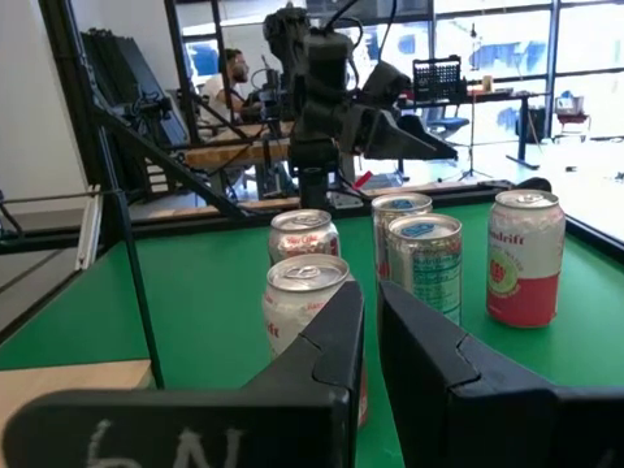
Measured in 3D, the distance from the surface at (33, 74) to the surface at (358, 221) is 3758 millimeters.
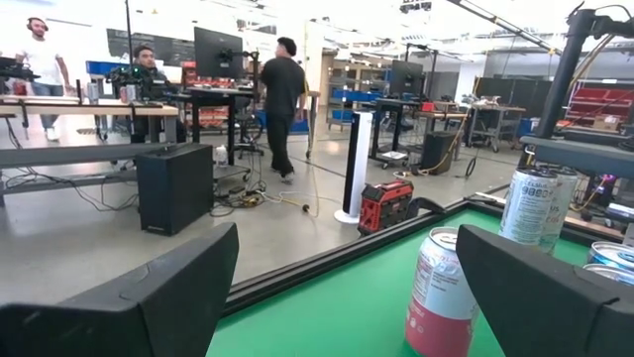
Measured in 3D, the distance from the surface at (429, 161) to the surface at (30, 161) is 3427 millimeters.
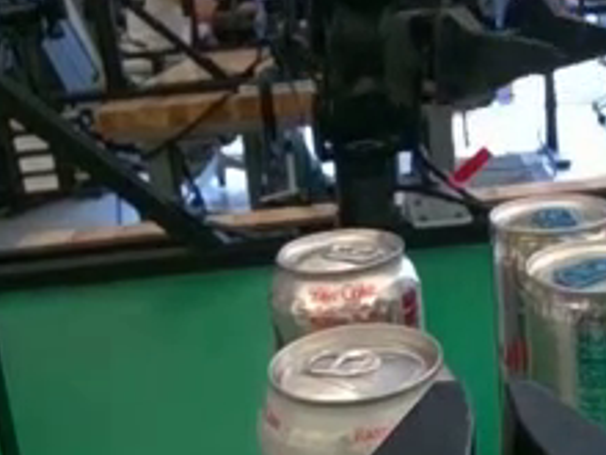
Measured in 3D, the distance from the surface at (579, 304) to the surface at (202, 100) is 1684 millimeters.
